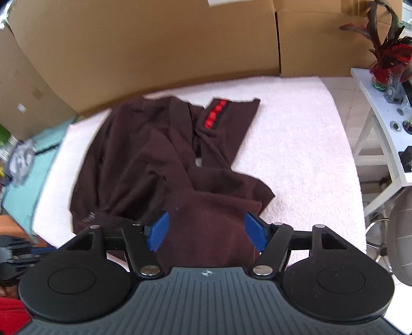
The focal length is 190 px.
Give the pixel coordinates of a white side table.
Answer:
(373,108)

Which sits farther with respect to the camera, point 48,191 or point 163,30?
point 48,191

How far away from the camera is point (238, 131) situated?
287 mm

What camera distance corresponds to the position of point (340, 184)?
0.663 ft

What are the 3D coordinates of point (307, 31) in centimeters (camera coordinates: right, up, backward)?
(15.7, 23.0, -21.9)

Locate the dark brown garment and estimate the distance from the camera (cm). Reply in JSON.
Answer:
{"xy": [144, 165], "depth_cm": 25.7}

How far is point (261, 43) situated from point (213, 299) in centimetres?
35.1

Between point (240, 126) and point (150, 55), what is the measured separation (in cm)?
21.9

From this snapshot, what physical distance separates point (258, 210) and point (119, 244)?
0.163 meters

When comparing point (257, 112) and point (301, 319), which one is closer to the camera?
point (301, 319)

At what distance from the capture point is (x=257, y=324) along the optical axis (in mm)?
36

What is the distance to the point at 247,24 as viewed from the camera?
9.22 inches

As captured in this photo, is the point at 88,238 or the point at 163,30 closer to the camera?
the point at 88,238

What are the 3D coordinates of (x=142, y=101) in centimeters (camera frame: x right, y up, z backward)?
(-13.1, 13.7, -33.5)

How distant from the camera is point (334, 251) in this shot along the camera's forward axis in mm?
62

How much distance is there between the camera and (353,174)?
0.654 feet

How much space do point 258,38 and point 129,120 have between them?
10.87 inches

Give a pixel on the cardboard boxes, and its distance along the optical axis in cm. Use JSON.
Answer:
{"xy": [154, 44], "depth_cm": 27.6}

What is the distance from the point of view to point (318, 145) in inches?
9.48

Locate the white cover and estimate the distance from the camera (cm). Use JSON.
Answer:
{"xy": [304, 155], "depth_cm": 24.1}

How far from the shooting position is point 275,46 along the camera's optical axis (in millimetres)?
269
